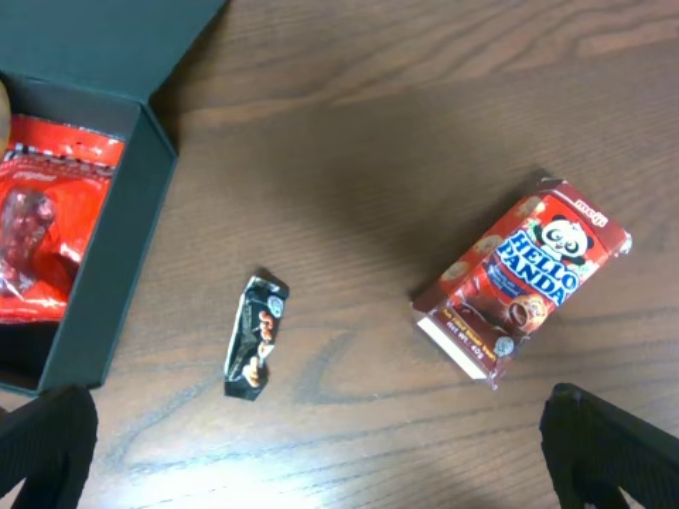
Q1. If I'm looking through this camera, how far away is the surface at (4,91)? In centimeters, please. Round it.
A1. 28 cm.

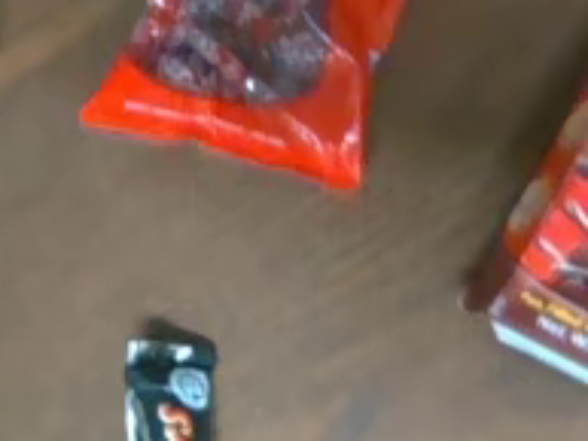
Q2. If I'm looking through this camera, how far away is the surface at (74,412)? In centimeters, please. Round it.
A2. 37 cm.

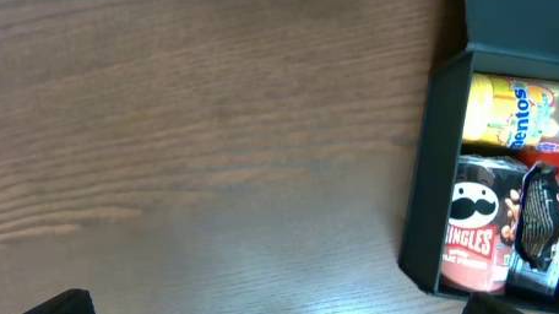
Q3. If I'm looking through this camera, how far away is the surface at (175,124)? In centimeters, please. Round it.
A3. 37 cm.

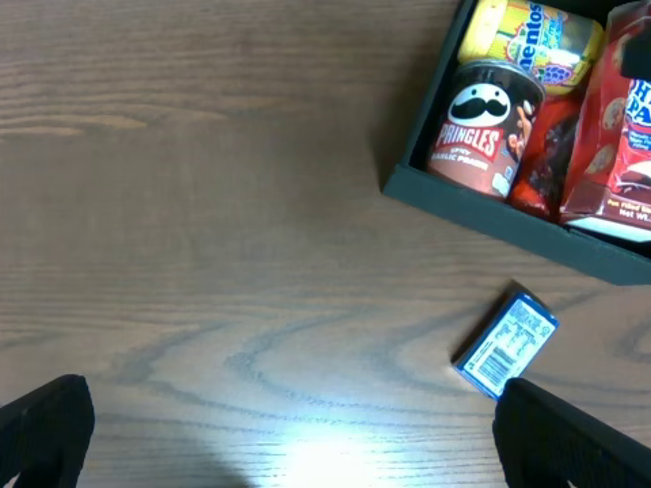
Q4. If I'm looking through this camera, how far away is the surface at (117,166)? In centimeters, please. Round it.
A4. 38 cm.

